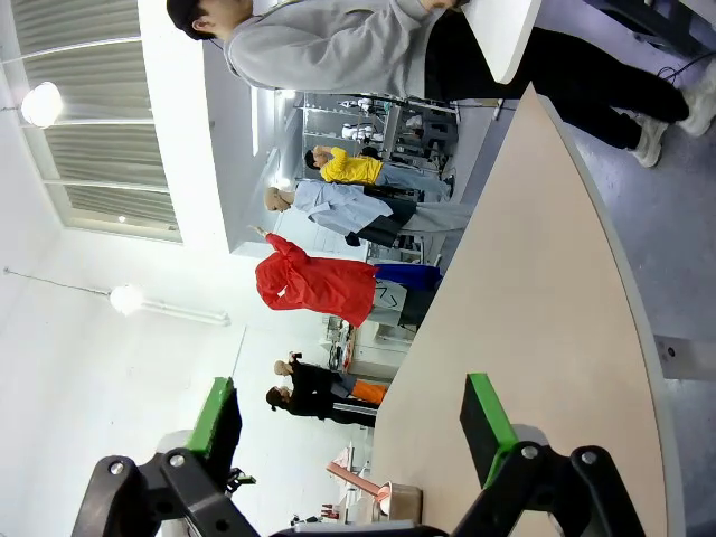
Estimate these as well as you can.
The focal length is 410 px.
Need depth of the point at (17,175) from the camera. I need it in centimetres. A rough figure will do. 306 centimetres
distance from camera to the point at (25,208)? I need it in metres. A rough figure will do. 3.33 metres
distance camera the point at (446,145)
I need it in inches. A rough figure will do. 160 inches
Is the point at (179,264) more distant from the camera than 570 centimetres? no
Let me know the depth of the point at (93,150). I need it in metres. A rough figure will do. 3.45 metres
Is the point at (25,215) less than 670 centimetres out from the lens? yes
